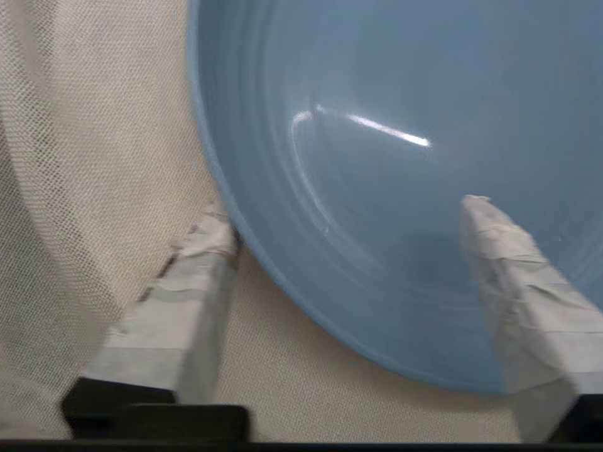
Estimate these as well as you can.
From the lens, the spot at x=125, y=285 is about 4.6 inches away.
From the lens, the spot at x=75, y=198 is about 4.6 inches away.
From the lens, the spot at x=461, y=120 is about 5.8 inches away.
From the lens, the spot at x=32, y=234 is about 4.6 inches away.
